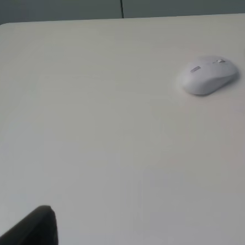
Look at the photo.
measured depth of the small white oval plastic mouse at (x=208, y=76) (cm): 52.7
TCP lateral offset to the small white oval plastic mouse at (x=208, y=76) (cm): right: 8.6
